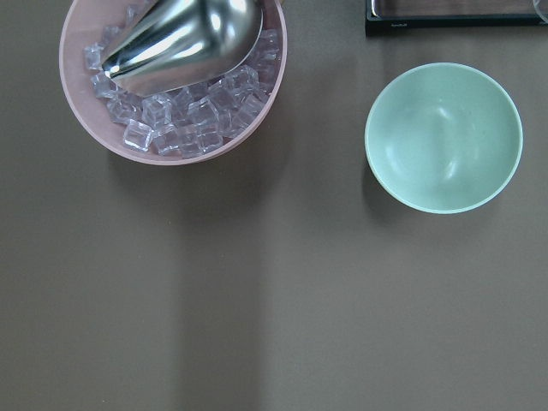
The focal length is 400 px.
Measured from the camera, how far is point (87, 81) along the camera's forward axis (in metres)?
0.373

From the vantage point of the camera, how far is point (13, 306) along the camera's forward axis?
0.439 meters

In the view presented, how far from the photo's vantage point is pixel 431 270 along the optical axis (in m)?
0.403

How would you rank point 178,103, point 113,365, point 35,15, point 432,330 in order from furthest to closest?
point 35,15, point 113,365, point 432,330, point 178,103

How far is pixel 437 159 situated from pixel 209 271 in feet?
0.862

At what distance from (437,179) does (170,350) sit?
33.0 cm

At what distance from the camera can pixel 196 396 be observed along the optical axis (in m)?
0.416

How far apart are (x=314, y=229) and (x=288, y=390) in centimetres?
16.7

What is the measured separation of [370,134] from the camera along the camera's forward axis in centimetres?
36.6

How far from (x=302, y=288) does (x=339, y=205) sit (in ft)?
0.309

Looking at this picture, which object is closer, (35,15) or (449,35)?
(449,35)

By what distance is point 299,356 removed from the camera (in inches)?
16.11

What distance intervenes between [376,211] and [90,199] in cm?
31.2

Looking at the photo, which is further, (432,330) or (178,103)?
(432,330)

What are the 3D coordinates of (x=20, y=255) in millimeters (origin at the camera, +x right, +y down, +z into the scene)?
(-285, 57, 442)

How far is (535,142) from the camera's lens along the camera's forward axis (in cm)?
40.1

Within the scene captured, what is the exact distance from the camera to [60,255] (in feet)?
1.438

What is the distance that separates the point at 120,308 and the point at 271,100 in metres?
0.277

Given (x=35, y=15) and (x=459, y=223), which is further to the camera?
(x=35, y=15)

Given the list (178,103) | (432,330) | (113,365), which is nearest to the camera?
(178,103)

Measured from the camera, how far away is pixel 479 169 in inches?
14.91

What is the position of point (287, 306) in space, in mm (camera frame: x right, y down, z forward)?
(13, 107, 413)

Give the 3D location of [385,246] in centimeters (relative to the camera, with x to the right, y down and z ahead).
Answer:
(11.4, 4.3, 40.8)
